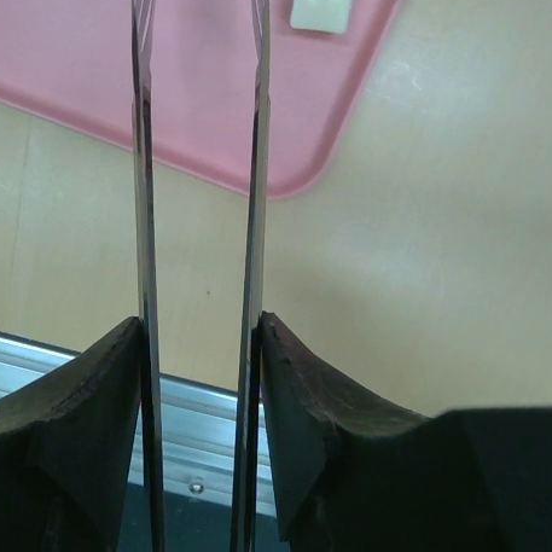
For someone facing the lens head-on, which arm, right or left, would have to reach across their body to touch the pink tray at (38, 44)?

left

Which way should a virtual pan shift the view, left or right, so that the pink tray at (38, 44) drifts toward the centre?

left

